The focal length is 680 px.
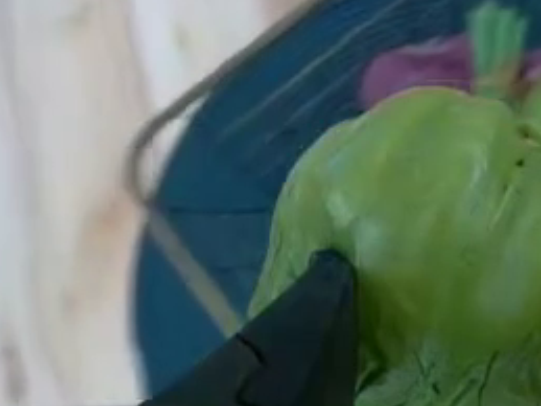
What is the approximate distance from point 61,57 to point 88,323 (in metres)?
0.151

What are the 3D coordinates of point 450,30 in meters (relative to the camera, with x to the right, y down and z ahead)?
(0.100, -0.096, 0.363)

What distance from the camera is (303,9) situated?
383 mm

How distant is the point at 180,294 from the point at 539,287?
0.295 m

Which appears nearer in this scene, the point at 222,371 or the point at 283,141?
the point at 222,371

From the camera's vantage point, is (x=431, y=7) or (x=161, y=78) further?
(x=161, y=78)

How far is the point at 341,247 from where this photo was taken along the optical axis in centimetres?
10.5

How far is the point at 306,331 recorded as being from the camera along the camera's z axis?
0.252ft

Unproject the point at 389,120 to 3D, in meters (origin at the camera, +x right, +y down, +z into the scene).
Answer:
(0.021, -0.014, 0.117)

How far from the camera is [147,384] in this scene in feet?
1.218

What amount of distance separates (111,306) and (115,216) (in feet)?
0.157

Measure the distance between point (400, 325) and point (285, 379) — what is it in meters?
0.038

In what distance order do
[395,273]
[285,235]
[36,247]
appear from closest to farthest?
[395,273] < [285,235] < [36,247]

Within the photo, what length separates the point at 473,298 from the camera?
0.096 metres

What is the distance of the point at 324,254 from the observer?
0.105 m

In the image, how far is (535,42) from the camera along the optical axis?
1.150ft

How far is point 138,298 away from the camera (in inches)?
14.91

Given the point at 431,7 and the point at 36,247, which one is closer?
the point at 431,7

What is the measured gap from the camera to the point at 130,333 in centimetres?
37.7

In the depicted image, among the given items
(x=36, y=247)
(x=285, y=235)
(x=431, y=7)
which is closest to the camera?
(x=285, y=235)

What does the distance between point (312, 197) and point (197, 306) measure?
0.268 meters

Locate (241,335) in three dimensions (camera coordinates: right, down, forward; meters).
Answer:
(-0.003, 0.015, 0.078)

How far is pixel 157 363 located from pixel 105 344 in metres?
0.030
